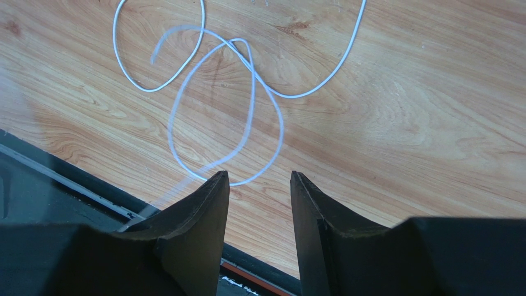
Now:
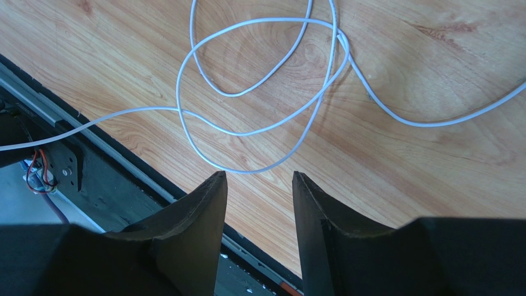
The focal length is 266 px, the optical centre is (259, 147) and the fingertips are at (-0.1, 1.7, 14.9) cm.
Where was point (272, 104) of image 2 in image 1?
[188, 94]
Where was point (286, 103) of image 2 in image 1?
[199, 92]
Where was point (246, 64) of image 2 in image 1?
[166, 65]
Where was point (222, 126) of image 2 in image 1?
[151, 120]
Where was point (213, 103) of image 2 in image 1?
[141, 102]
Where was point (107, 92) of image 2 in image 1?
[37, 106]
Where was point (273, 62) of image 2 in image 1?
[185, 61]
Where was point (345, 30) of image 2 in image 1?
[232, 32]
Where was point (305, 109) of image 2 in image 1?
[214, 94]
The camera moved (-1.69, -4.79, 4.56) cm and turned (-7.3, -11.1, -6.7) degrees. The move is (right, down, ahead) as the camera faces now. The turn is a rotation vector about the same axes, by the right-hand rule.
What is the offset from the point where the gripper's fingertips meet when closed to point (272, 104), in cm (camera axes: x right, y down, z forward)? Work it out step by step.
Match in image 1: (188, 94)
Lens distortion: small
With the camera's turn undone = (188, 94) rotated by (7.3, 11.1, 6.7) degrees = (248, 55)
Parallax in y = 55 - 104 = -49 px
Pixels from centre = 55 - 147 = -92 px
Depth = (focal length * move down - pixels from centre * move ahead) / parallax = (266 * (-4.79) - (-92) * 4.56) / (-49) = (-1274.14 - (-419.52)) / (-49) = -854.62 / (-49) = 17.4 cm
Right of the camera = (x - centre x) * depth / focal length = (272 - 259) * 17.4 / 266 = 0.9 cm
Down from the camera = (y - centre y) * depth / focal length = (104 - 147) * 17.4 / 266 = -2.8 cm
Offset = (right, down, depth) - fingertips = (0.9, -2.8, 17.4) - (-0.1, 1.7, 14.9) = (1.0, -4.5, 2.5) cm
Between the fingers? no
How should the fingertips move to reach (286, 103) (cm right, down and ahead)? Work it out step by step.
Match in image 1: (199, 92)
Lens distortion: small
With the camera's turn undone = (199, 92) rotated by (7.3, 11.1, 6.7) degrees = (259, 53)
Parallax in y = 53 - 103 = -50 px
Pixels from centre = 53 - 147 = -94 px
Depth = (focal length * move down - pixels from centre * move ahead) / parallax = (266 * (-4.79) - (-94) * 4.56) / (-50) = (-1274.14 - (-428.64)) / (-50) = -845.5 / (-50) = 16.9 cm
Right of the camera = (x - centre x) * depth / focal length = (286 - 259) * 16.9 / 266 = 1.7 cm
Down from the camera = (y - centre y) * depth / focal length = (103 - 147) * 16.9 / 266 = -2.8 cm
Offset = (right, down, depth) - fingertips = (1.7, -2.8, 16.9) - (-0.1, 1.7, 14.9) = (1.8, -4.5, 2.0) cm
Between the fingers? no
